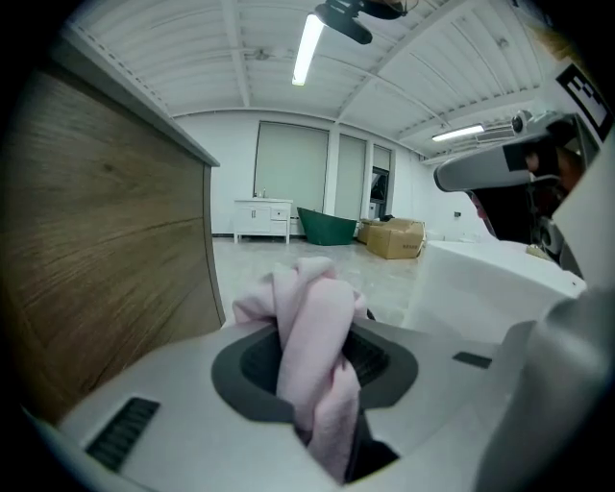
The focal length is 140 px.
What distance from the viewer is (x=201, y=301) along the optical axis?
0.958 ft

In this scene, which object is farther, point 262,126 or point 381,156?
point 381,156

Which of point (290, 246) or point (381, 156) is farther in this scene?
point (381, 156)

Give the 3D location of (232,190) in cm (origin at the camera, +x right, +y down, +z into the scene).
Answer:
(-157.9, -107.9, 259.0)

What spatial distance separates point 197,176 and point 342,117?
132.39 inches

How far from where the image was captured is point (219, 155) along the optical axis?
2.35m

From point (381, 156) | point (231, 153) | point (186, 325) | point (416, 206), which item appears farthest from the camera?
point (416, 206)

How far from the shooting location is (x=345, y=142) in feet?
9.73

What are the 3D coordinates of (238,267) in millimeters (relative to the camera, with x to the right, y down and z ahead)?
(-771, 243, 1442)

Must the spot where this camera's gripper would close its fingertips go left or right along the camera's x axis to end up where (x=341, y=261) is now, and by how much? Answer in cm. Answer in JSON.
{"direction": "right", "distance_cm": 38.6}

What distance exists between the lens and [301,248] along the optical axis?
239.7 cm

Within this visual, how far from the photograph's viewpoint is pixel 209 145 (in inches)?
88.05

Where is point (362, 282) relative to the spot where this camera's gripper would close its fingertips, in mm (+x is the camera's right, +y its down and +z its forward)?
(479, 310, 1204)

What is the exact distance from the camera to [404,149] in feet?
10.48

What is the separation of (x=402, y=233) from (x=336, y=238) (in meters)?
1.15

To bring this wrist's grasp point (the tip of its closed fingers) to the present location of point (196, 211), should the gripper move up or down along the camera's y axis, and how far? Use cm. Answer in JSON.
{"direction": "up", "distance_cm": 13.0}

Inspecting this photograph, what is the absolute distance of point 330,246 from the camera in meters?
2.67

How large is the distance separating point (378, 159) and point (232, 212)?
3716mm

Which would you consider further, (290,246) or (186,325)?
(290,246)

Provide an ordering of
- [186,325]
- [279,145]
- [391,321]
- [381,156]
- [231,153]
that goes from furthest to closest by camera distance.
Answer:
[381,156] > [279,145] > [231,153] > [391,321] > [186,325]

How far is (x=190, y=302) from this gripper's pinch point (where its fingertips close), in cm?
30.2

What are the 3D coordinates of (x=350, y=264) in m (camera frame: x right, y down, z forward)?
(0.488, 0.251, 1.781)

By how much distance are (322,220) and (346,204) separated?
1212 millimetres

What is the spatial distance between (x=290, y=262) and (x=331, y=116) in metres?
3.06

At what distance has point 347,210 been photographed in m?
3.38

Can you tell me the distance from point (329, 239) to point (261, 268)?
4.889 feet

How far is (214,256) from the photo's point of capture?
1686 mm
